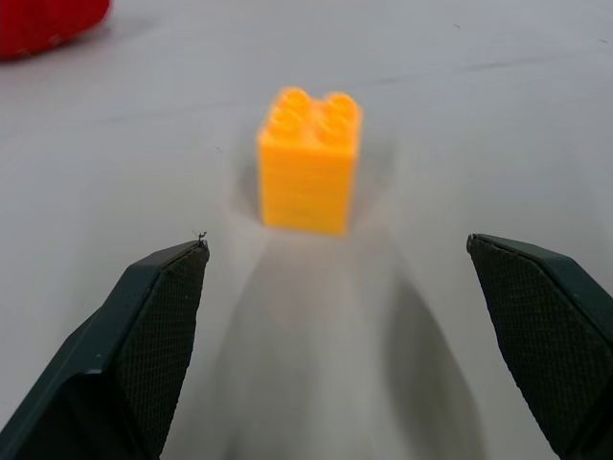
Give me the width of the cube at (310, 160), please.
Answer: Approx. 3.3 cm.
Say the depth of the cube at (310, 160).
Answer: Approx. 12.3 cm.
Before I go further, how long is the cube at (310, 160)?
Answer: Approx. 4.9 cm.
